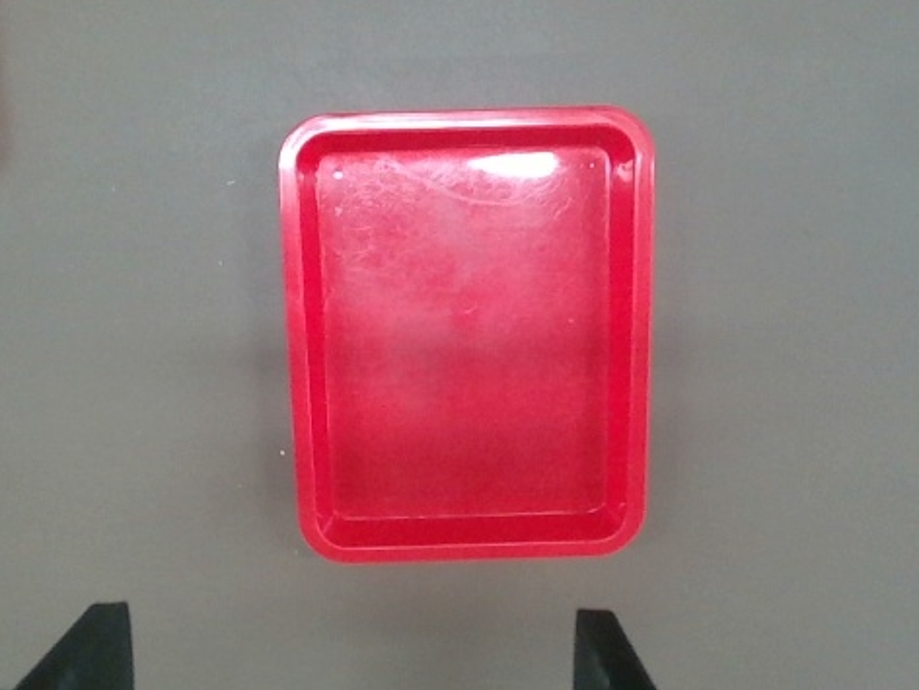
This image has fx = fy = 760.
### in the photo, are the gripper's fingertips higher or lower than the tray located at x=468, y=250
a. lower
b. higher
a. lower

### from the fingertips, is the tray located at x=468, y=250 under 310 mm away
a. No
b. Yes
a. No

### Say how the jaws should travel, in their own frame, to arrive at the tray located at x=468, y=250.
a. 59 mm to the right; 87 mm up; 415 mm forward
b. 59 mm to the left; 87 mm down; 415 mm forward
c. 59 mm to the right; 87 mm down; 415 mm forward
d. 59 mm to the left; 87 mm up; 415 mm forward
a. 59 mm to the right; 87 mm up; 415 mm forward

